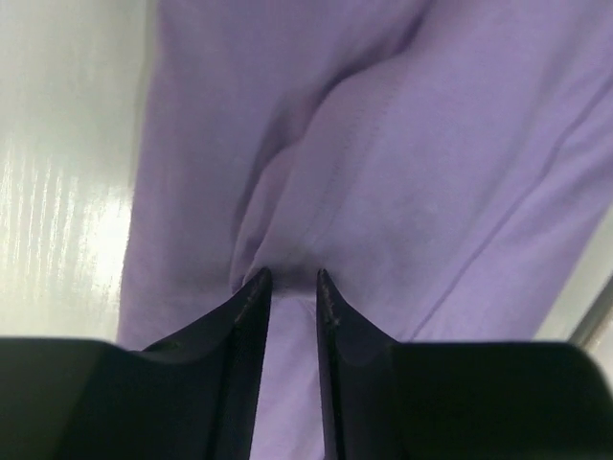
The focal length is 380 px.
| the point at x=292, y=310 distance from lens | 166 millimeters |
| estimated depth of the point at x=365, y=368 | 41 millimeters |
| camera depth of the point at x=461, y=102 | 148 millimeters |
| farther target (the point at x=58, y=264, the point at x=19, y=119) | the point at x=58, y=264 |
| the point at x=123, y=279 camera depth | 145 millimeters |
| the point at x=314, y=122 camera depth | 136 millimeters |
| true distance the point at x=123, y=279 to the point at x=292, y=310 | 70 millimeters |
